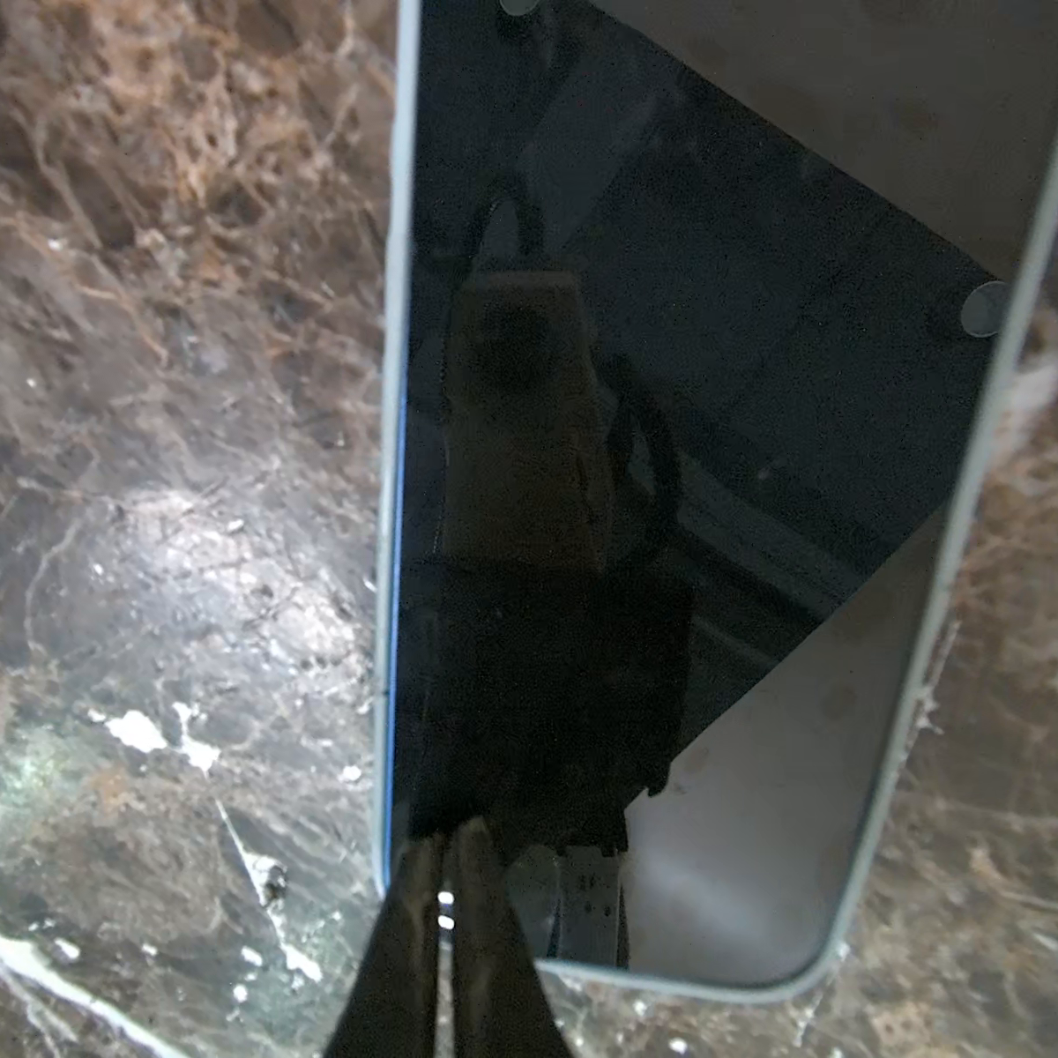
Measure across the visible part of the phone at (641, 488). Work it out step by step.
Real size ≈ 8.4 cm
Endpoints: (384, 479), (973, 501)
Size in pixels = √((973 - 384)² + (501 - 479)²) = 589 px
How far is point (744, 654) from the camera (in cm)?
9.1
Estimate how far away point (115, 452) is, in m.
0.096
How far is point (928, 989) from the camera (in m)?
0.106
